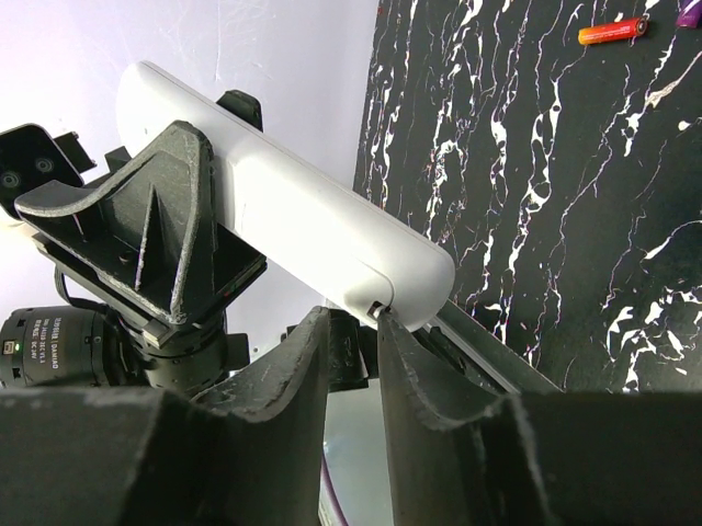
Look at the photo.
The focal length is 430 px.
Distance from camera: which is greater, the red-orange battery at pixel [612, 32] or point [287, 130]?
point [287, 130]
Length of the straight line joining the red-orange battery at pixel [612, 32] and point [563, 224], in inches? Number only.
5.1
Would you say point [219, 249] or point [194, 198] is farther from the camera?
point [219, 249]
